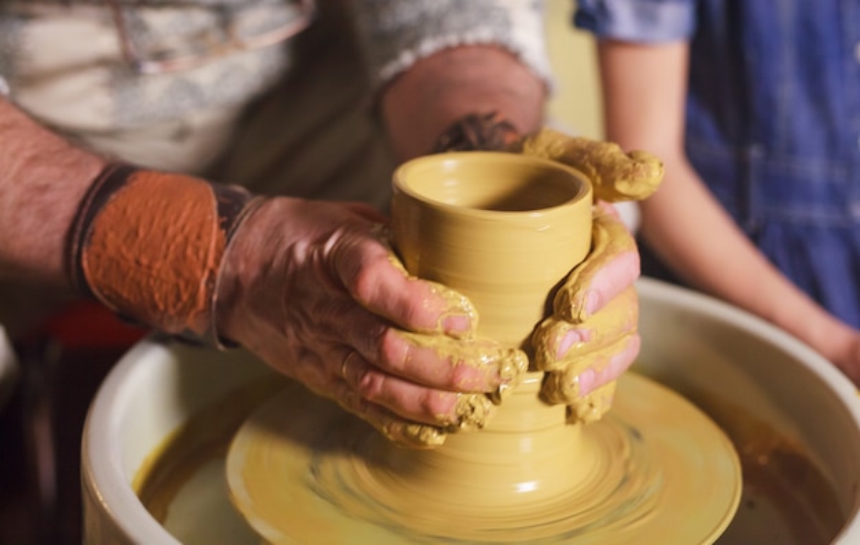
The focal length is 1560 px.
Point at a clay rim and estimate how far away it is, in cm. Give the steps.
Location: (488, 159)
Edge pixels: (393, 176), (591, 186)
Apparent span = √((591 − 393)² + (186 − 176)²) = 198 px
Actual span ≈ 8.3 cm
Distance from the camera = focal length × actual span ÷ apparent span = 1560 × 8.3 ÷ 198 = 65.4 cm
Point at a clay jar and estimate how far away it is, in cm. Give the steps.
Location: (508, 293)
Edge pixels: (489, 153), (503, 504)
Apparent span = √((503 − 489)² + (504 − 153)²) = 351 px
Actual span ≈ 14.4 cm
Distance from the camera = focal length × actual span ÷ apparent span = 1560 × 14.4 ÷ 351 = 64.0 cm
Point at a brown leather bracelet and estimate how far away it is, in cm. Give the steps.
Location: (155, 247)
Edge pixels: (87, 192), (228, 342)
Apparent span = √((228 − 87)² + (342 − 192)²) = 206 px
Actual span ≈ 9.2 cm
Distance from the camera = focal length × actual span ÷ apparent span = 1560 × 9.2 ÷ 206 = 69.7 cm
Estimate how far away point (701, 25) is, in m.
0.951
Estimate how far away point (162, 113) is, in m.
0.901
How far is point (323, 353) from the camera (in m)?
0.652
